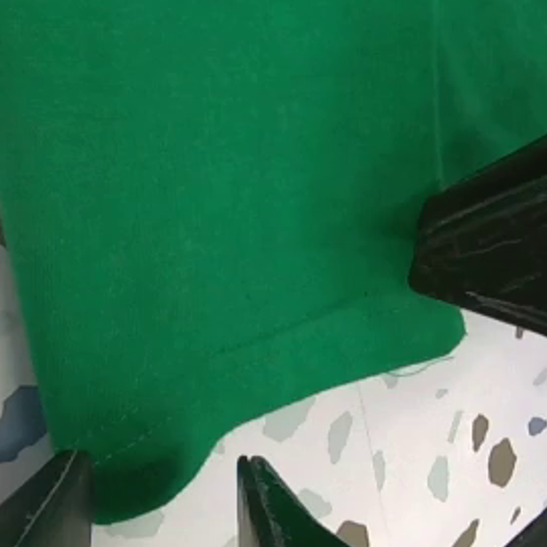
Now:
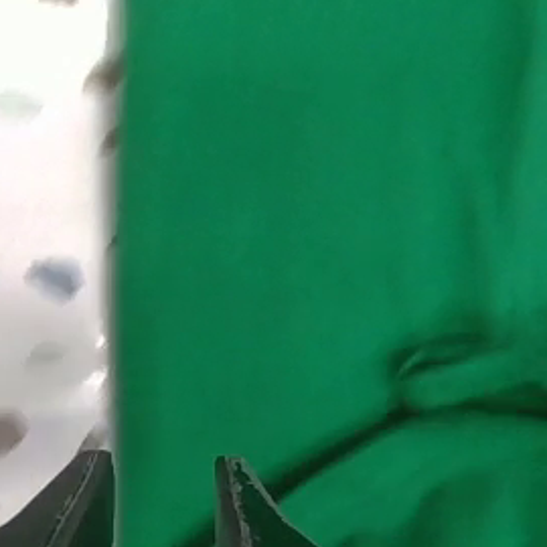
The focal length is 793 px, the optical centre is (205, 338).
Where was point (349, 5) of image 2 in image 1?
out of view
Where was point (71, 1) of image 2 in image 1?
out of view
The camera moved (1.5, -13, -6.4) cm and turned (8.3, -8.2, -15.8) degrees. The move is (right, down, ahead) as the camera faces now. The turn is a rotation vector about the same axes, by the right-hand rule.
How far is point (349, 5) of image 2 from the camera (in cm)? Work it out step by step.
In image 1: out of view, so can't triangulate
Depth: about 18.3 cm
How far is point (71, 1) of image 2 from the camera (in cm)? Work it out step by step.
In image 1: out of view, so can't triangulate
Depth: about 16.2 cm
